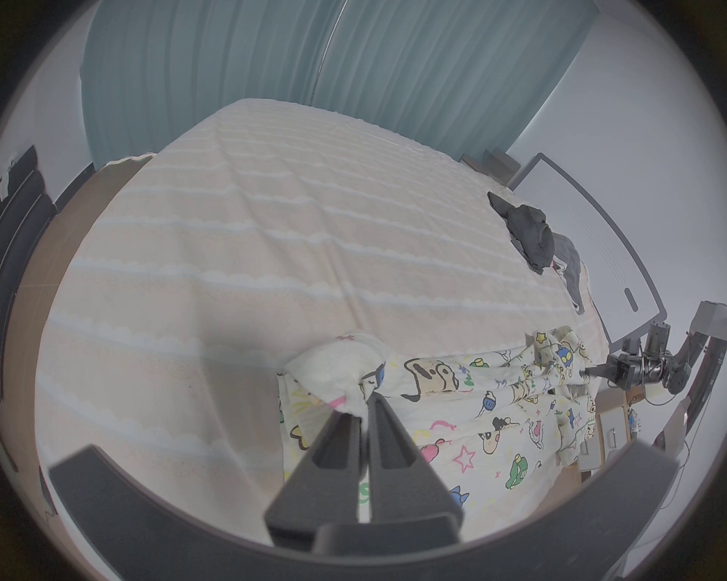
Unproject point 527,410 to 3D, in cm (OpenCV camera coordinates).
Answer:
(21.3, 15.5, 18.2)

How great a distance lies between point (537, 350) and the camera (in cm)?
29.5

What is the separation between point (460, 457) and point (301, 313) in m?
0.196

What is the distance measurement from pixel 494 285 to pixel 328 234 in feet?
1.092

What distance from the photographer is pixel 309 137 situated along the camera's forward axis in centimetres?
45.6

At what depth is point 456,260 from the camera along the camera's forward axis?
34.6 cm

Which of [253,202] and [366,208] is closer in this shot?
[253,202]

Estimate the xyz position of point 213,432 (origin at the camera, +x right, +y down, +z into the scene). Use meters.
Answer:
(-0.112, 0.106, 0.104)

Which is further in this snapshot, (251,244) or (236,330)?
(251,244)

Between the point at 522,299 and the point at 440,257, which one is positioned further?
the point at 522,299

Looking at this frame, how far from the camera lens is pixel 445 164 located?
83.0cm

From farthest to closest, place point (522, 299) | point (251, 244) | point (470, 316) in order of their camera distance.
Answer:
point (522, 299) → point (470, 316) → point (251, 244)

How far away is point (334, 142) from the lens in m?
0.484

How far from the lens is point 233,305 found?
6.43 inches

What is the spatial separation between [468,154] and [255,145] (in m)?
1.797

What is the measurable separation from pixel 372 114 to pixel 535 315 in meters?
1.361

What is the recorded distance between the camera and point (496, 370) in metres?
0.202

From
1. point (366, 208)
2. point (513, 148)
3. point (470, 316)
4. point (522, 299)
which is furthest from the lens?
point (513, 148)

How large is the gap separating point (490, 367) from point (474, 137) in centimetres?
187.5

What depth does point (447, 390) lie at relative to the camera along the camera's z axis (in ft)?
0.502

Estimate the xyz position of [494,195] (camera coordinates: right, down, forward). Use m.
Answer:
(0.597, -0.429, 0.736)

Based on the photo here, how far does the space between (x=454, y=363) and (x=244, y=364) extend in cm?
20.5

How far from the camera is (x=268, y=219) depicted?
0.236 metres
